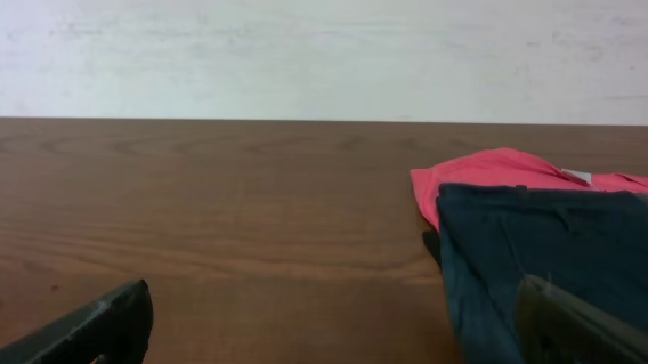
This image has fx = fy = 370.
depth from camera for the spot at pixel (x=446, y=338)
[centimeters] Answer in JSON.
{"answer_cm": 27.2}

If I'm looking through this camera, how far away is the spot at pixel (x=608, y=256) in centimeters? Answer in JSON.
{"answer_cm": 31.0}

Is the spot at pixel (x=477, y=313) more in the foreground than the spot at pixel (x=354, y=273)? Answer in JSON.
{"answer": true}

